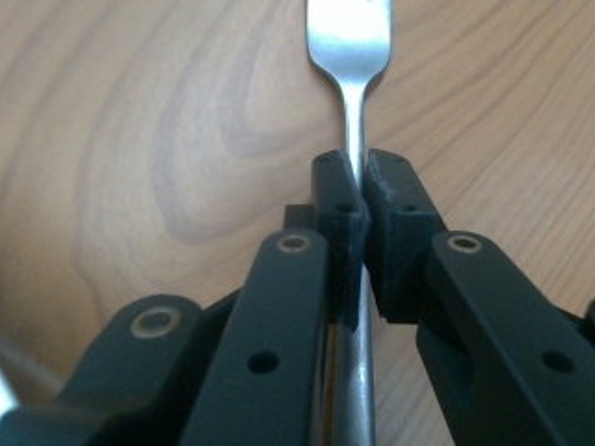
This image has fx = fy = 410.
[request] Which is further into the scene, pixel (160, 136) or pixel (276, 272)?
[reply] pixel (160, 136)
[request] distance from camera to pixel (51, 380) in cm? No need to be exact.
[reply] 10
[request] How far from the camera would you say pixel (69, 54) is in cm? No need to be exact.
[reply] 11
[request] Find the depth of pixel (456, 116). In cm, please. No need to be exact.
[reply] 12
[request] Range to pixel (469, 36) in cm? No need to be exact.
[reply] 12
